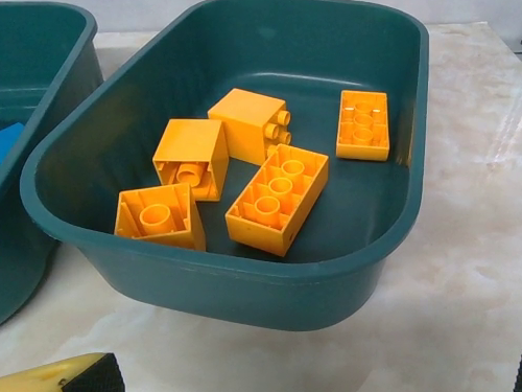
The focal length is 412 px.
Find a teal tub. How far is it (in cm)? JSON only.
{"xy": [226, 266], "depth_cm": 13.7}
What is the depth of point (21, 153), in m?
0.173
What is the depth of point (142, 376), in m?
0.176
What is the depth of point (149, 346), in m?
0.185
